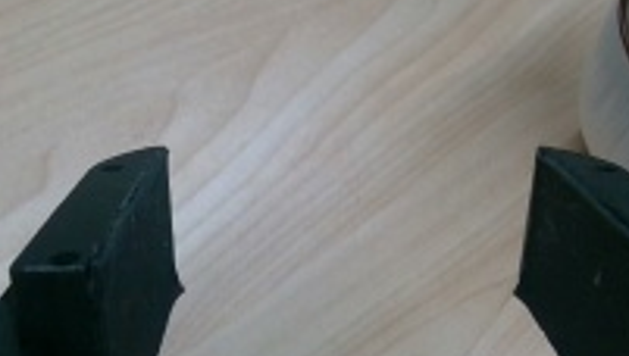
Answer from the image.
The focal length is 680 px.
Q1. Which one is less deep in the scene, point (552, 254) or point (270, 129)?
A1. point (552, 254)

Q2. What's the spatial distance between point (458, 170) and point (552, 254) (cm)?
A2. approx. 16.1 centimetres

Q3. Where along the depth axis is point (226, 345), counting from the camera (cm)?
A3. approx. 20.3 centimetres

Q4. What is the distance between the camera and point (339, 329) (cm)?
A4. approx. 21.3 centimetres

Q5. What's the range from the camera to point (123, 332) (cm)?
A5. approx. 8.3 centimetres

Q6. Distance of point (201, 291) from the lens (cm)?
A6. approx. 21.2 centimetres

Q7. depth of point (458, 170)
In cm, please.
A7. approx. 26.1 centimetres

